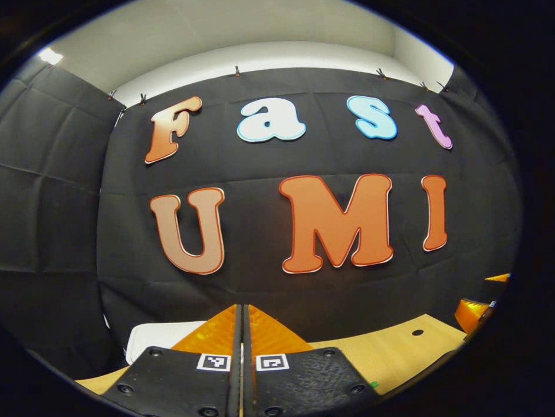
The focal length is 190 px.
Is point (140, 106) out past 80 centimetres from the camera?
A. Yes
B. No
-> B
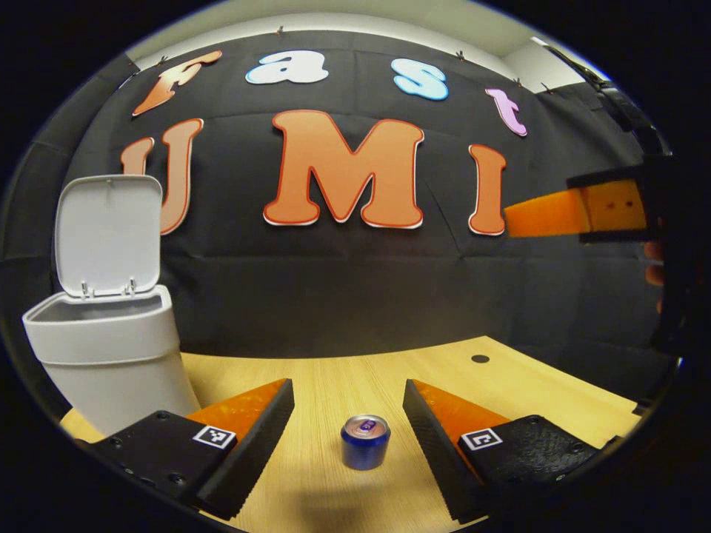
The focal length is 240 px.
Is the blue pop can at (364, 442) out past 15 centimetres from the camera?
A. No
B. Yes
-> B
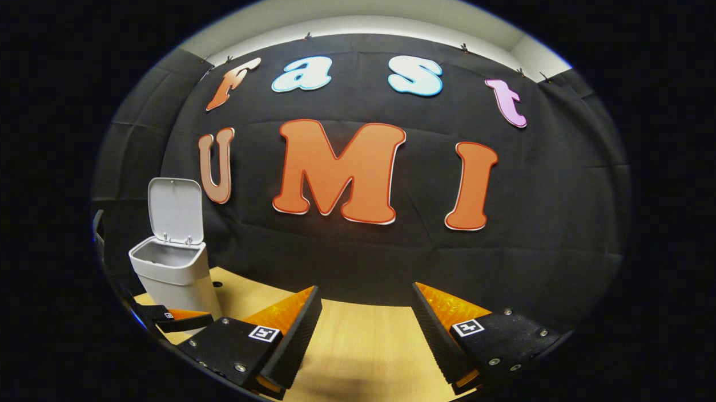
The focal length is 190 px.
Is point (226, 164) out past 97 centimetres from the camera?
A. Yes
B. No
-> B
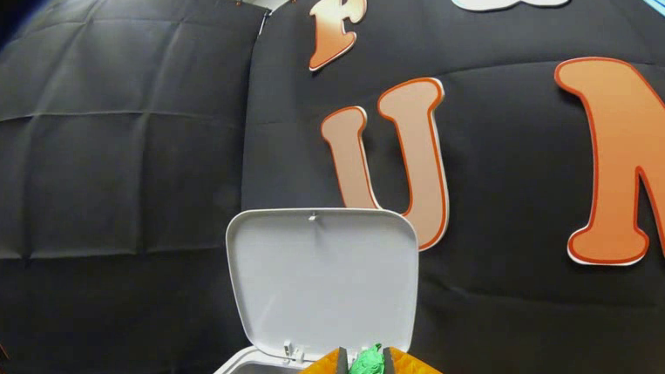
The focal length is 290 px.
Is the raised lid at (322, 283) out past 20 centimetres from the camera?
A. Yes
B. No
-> A
